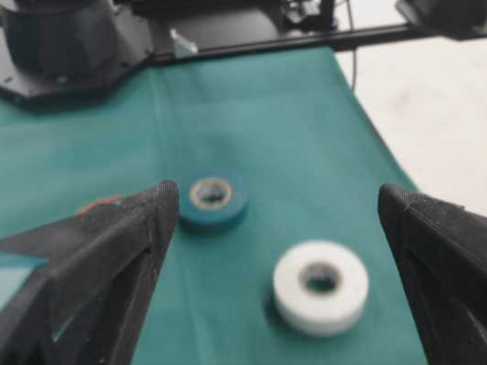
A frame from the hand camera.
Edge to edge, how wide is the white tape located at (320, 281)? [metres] 0.075 m
